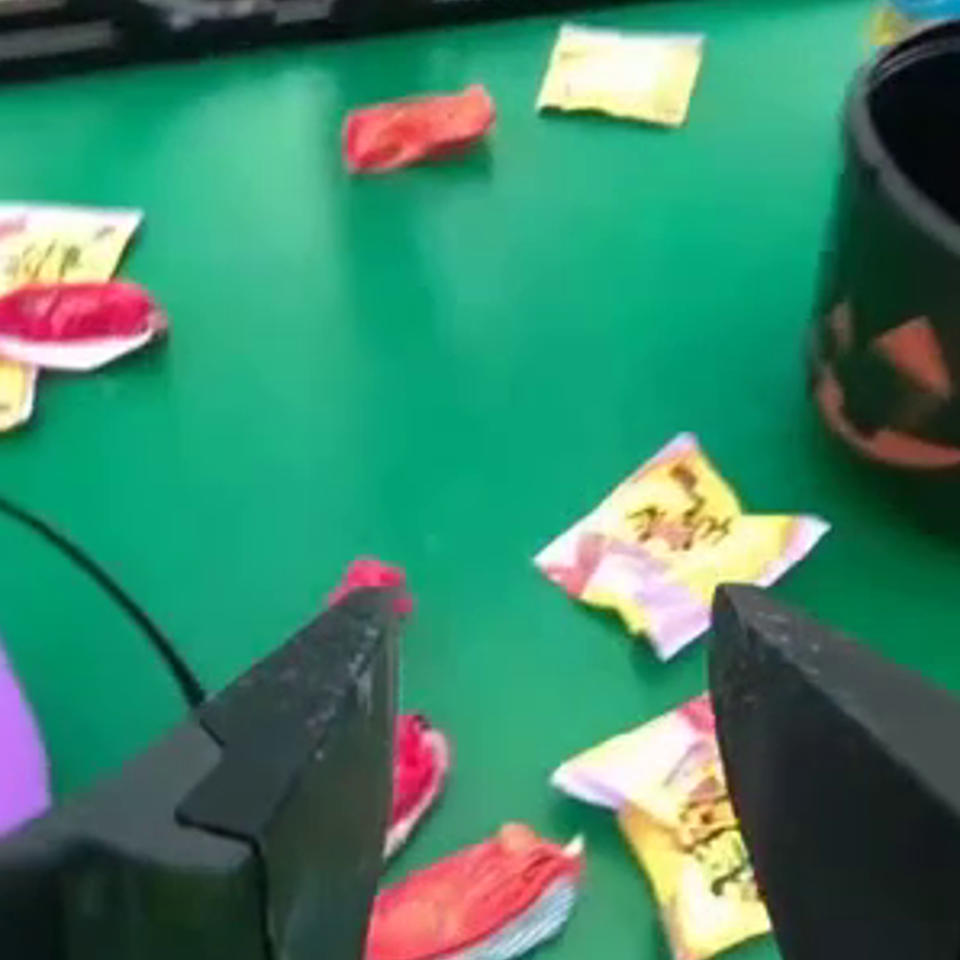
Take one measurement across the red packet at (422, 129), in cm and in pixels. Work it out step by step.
True size ≈ 7.9 cm
Endpoints: (346, 145), (494, 114)
Apparent size = √((494 − 346)² + (145 − 114)²) = 151 px
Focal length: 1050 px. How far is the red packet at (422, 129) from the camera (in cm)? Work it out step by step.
Distance from the camera = focal length × true size / apparent size = 1050 × 7.9 / 151 = 54.9 cm
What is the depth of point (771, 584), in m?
0.38
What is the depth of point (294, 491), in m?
0.41
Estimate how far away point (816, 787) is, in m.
0.08
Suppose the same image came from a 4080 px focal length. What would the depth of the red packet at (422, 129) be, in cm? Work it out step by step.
Distance from the camera = focal length × true size / apparent size = 4080 × 7.9 / 151 = 213.5 cm
